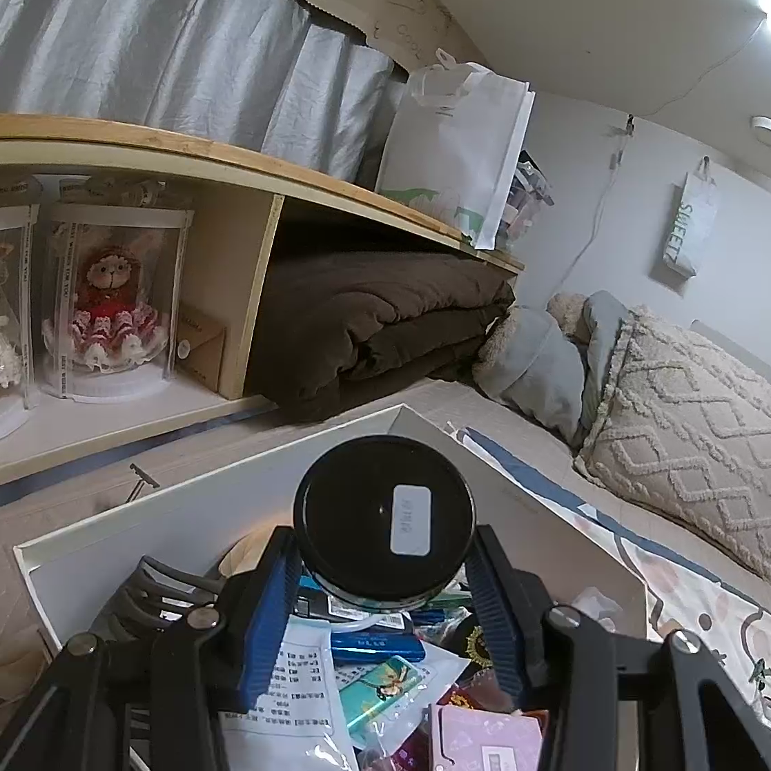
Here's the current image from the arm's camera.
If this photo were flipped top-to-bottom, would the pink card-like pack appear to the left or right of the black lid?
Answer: right
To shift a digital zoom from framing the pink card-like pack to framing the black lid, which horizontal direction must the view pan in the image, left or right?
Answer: left
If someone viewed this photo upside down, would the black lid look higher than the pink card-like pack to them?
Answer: no
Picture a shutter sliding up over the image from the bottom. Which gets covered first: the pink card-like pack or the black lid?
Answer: the pink card-like pack
